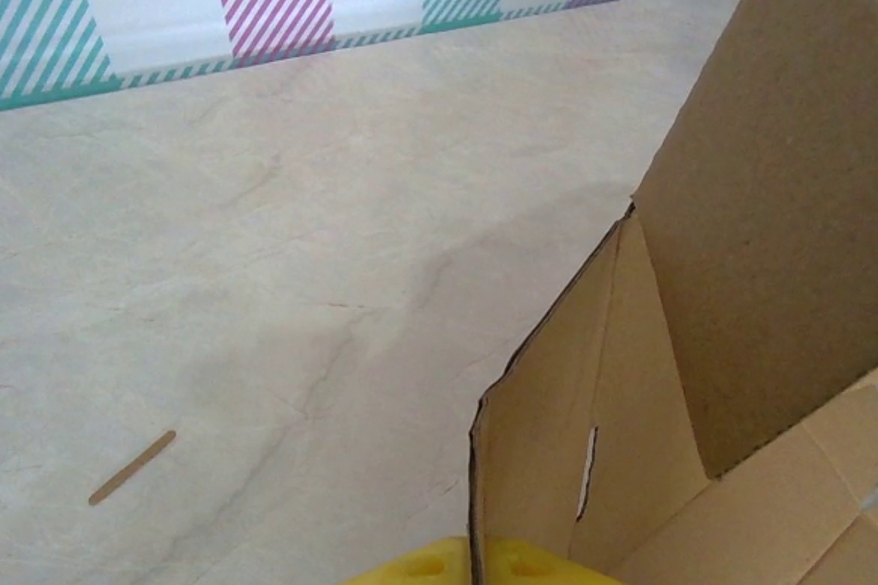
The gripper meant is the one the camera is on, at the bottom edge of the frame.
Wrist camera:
Question: Determine if the end effector, advanced 50 mm along its pointing direction, would still be short of the small wooden stick.
A: No
B: Yes
Answer: B

Question: Find the left/right offset of the small wooden stick relative to the tips of the gripper.
A: 144 mm to the left
B: 144 mm to the right
Answer: A

